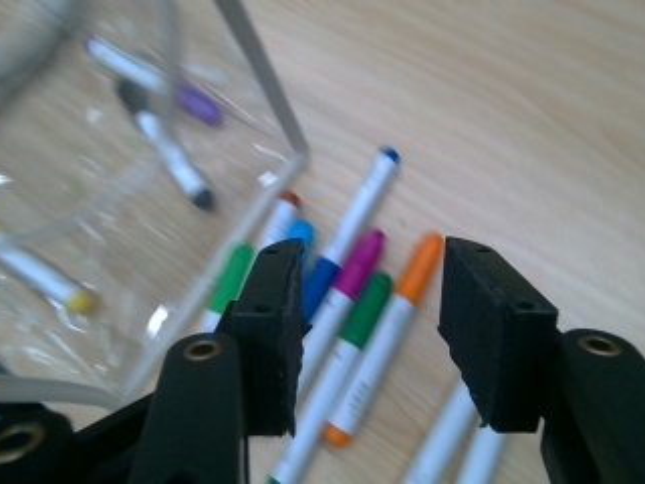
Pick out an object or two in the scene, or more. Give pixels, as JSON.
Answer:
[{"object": "clear pouch", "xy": [31, 202]}]

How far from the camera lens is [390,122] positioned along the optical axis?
31.5 cm

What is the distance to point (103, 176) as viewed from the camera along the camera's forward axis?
0.321 metres

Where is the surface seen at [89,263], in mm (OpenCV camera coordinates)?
(-156, 14, 298)

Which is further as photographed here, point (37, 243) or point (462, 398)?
point (37, 243)

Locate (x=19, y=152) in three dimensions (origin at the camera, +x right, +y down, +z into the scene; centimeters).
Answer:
(-23.0, -6.8, 33.7)

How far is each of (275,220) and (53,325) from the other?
0.517 ft

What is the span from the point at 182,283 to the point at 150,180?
0.083m

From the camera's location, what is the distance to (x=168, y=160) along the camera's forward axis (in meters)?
0.319

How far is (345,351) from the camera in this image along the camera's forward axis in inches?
9.72

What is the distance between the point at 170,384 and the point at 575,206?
11.33 inches

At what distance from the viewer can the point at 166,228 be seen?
0.301m

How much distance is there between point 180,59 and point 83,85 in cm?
8.0

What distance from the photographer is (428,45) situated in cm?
33.7

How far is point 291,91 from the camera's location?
333 mm

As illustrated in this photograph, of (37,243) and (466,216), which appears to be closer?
(466,216)

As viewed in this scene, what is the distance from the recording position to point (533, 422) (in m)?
0.074

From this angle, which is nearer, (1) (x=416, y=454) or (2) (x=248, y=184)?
(1) (x=416, y=454)
